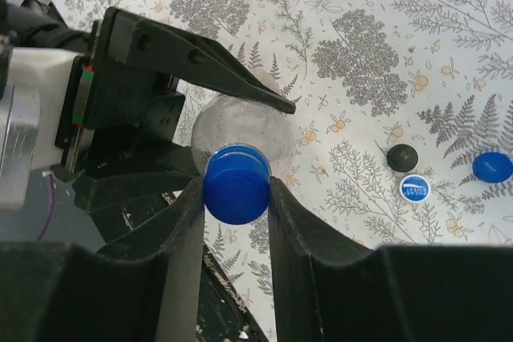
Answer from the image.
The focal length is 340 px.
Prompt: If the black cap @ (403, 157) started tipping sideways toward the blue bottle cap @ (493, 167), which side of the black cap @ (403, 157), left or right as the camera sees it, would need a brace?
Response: right

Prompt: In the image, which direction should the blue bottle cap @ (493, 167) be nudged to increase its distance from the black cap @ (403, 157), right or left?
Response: right

